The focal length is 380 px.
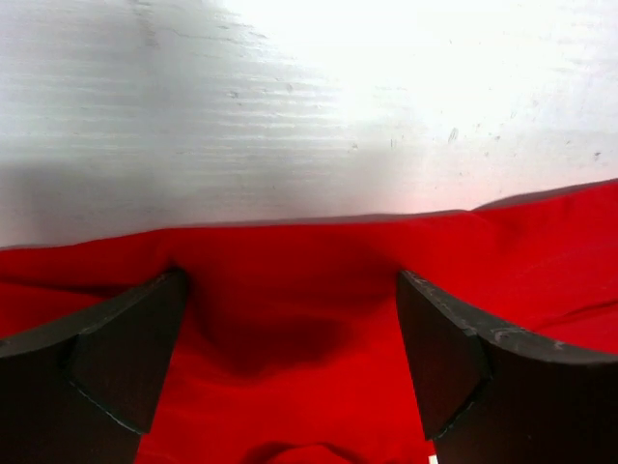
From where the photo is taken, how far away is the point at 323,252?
158 millimetres

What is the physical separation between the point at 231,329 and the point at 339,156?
3.43 inches

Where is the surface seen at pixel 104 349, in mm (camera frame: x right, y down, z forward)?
(-48, 28, 92)

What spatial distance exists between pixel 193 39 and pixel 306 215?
0.243 feet

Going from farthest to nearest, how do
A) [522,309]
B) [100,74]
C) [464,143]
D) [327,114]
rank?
[522,309] → [464,143] → [327,114] → [100,74]

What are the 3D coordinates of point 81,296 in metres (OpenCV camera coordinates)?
(-0.080, 0.022, 0.137)

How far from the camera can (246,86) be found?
123 mm

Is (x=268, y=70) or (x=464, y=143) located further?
(x=464, y=143)

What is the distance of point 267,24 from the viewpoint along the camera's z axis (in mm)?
116

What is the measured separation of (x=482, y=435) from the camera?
3.06 inches

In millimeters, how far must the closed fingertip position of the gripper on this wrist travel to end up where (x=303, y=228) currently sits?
21

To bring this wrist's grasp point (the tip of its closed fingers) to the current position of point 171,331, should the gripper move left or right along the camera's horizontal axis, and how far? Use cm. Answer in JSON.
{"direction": "left", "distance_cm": 4.2}

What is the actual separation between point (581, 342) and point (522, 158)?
170mm

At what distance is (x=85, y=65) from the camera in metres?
0.11

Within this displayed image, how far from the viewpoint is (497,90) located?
151 mm

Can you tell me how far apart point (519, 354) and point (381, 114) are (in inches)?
3.95

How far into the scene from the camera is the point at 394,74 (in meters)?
0.14

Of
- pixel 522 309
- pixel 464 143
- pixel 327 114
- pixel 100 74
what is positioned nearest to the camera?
pixel 100 74

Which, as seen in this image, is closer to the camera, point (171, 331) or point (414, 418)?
point (171, 331)

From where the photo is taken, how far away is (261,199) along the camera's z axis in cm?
14.5

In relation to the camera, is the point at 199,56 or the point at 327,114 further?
the point at 327,114

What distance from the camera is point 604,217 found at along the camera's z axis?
200 millimetres

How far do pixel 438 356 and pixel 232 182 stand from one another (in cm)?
8.9

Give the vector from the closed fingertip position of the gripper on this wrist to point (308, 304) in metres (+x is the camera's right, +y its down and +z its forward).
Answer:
(0.008, 0.013, 0.019)

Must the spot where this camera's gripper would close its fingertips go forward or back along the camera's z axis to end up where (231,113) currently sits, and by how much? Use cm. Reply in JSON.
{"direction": "back", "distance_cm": 2.3}

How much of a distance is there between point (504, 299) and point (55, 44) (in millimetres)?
225

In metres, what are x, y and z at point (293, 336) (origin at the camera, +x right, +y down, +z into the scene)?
(-0.004, 0.047, 0.177)
